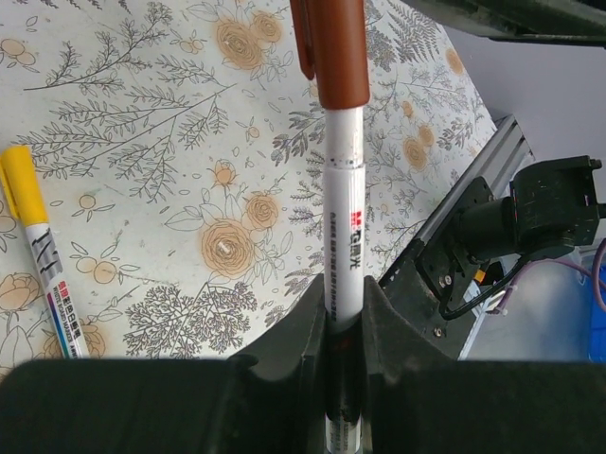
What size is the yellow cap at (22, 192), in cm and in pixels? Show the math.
Physical size ≈ 4.1 cm
Opposite edges: (10, 147), (31, 225)
Size in the image = √((31 - 10)² + (225 - 147)²) = 81 px
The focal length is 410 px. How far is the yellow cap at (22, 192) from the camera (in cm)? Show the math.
Depth = focal length · physical size / size in the image = 410 · 4.1 / 81 = 20.8 cm
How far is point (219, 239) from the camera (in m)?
0.279
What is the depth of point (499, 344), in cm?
48.4
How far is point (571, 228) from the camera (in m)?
0.362
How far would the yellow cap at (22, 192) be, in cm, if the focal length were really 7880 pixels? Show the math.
Depth = focal length · physical size / size in the image = 7880 · 4.1 / 81 = 398.9 cm
